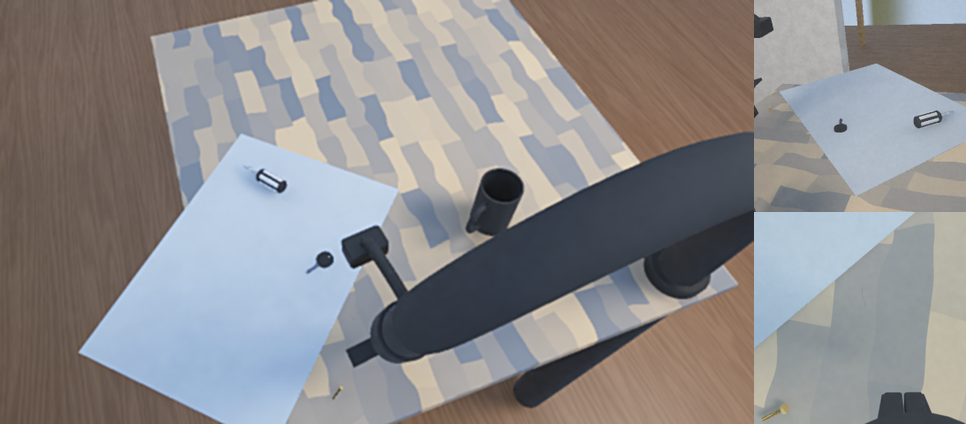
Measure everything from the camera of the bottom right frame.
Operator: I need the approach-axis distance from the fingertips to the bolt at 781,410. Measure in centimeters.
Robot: Roughly 3.0 cm ahead of the tips.
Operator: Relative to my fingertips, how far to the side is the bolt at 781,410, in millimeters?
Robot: I'd say 84 mm left.
